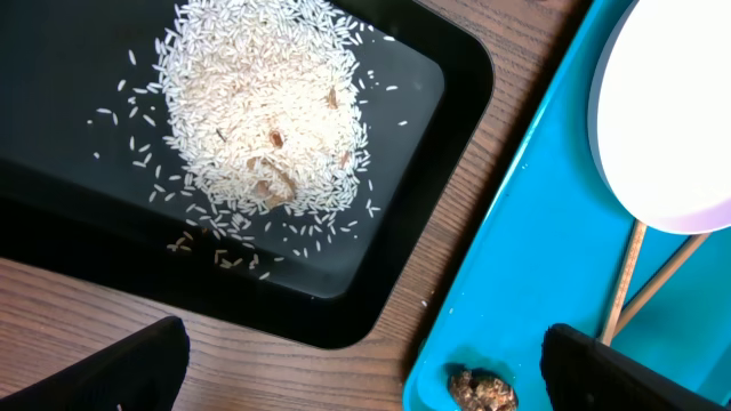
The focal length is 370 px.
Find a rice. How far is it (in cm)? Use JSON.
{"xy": [267, 138], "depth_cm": 20.8}
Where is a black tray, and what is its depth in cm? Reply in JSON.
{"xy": [87, 230], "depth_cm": 20.6}
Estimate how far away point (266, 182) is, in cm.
21.6
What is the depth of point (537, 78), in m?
0.233
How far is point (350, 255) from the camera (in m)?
0.242
